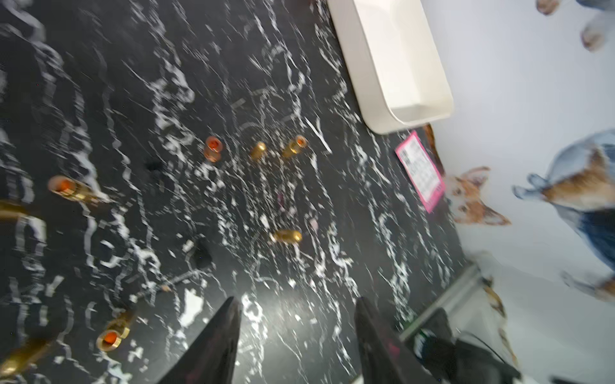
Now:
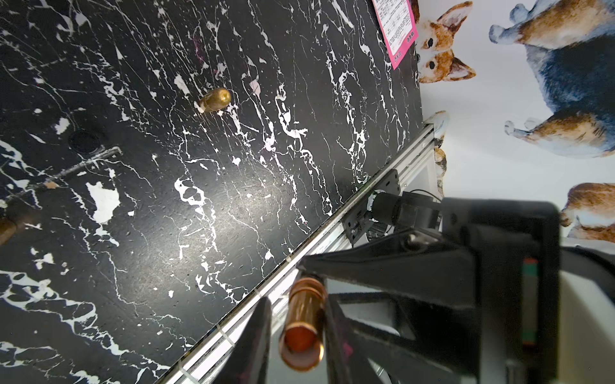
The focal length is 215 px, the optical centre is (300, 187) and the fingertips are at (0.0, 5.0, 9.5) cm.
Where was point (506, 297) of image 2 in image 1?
out of view
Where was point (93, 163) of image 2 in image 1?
[195, 274]
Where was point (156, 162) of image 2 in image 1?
[235, 278]
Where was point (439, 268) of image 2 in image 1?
out of view
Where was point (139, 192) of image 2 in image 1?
[216, 302]
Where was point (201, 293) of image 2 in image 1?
out of view
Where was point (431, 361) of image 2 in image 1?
out of view
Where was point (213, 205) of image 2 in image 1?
[267, 323]
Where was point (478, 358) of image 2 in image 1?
out of view
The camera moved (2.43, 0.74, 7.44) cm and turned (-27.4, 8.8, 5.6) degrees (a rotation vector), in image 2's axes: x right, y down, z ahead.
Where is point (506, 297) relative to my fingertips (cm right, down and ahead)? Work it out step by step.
Match in image 1: out of view, so can't triangulate
Estimated depth ≈ 7.5 cm
Right of the camera ≈ 7.2 cm
Down from the camera ≈ 3.6 cm
Offset = (right, down, depth) - fingertips = (7.2, 3.6, 7.5) - (0.0, 5.0, 9.5) = (7.2, -1.4, -2.0) cm
If I closed now, would that point be between the fingertips? no
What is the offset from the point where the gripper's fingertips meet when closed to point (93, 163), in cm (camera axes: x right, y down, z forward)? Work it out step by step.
Match in image 1: (195, 274)
Lens distortion: small
With the camera's turn undone = (195, 274) rotated by (27.4, -8.8, -5.6) degrees = (166, 181)
Disparity in x = 166 - 93 = 73 px
Pixels from centre = 166 - 300 = -134 px
Depth = (focal length × move right - pixels from centre × move ahead) / disparity = (215 × 2.43 - (-134) × 7.44) / 73 = (522.45 - (-996.96)) / 73 = 1519.41 / 73 = 20.8 cm
Right of the camera = (x - centre x) × depth / focal length = (93 - 300) × 20.8 / 215 = -20.0 cm
Down from the camera = (y - centre y) × depth / focal length = (163 - 187) × 20.8 / 215 = -2.3 cm
Offset = (right, down, depth) - fingertips = (-20.0, -2.3, 20.8) - (0.0, 5.0, 9.5) = (-20.0, -7.3, 11.3) cm
If I closed now, would that point be between the fingertips? no
